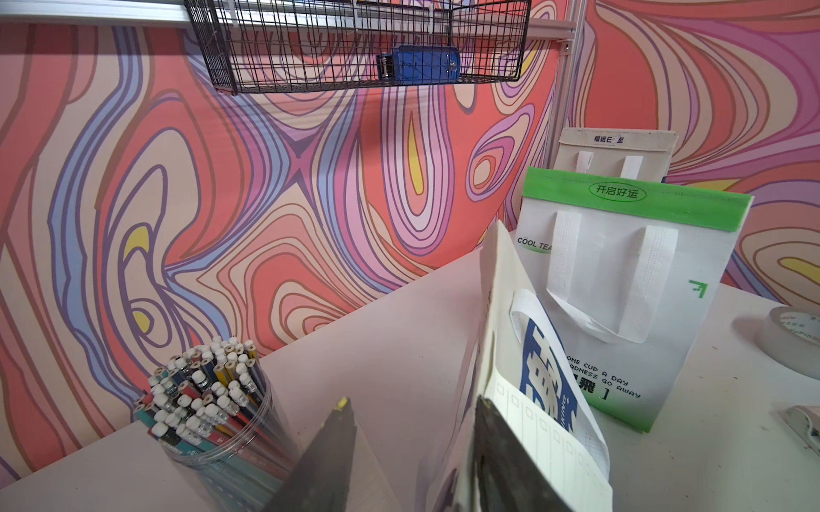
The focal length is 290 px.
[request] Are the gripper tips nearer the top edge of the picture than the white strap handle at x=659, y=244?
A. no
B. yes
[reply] A
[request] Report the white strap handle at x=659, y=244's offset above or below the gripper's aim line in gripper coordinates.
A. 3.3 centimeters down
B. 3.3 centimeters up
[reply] A
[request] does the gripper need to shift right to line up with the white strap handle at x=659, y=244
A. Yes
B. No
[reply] A
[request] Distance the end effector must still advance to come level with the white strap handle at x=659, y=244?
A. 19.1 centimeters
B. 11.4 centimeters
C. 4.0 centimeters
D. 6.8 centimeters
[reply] A
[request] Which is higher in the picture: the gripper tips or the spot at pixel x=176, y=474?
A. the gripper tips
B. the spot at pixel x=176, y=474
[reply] A
